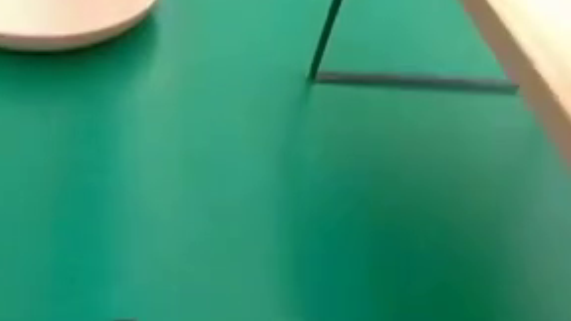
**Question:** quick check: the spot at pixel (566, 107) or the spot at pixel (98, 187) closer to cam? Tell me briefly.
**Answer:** That would be the spot at pixel (566, 107).

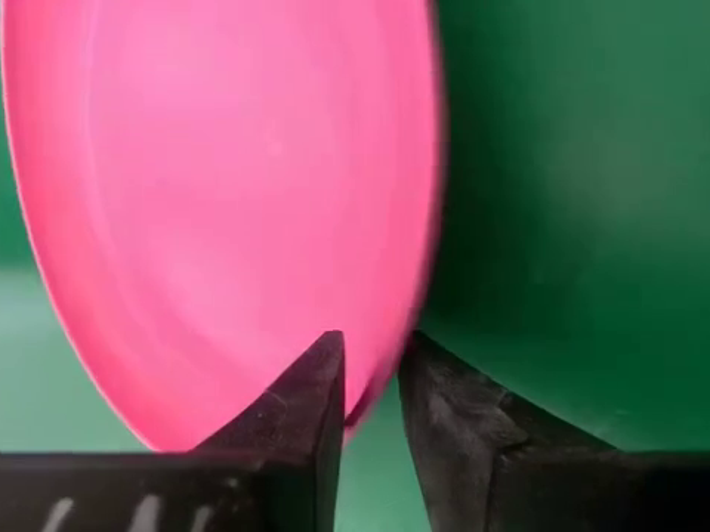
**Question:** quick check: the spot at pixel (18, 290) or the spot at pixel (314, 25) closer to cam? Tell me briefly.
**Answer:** That would be the spot at pixel (314, 25).

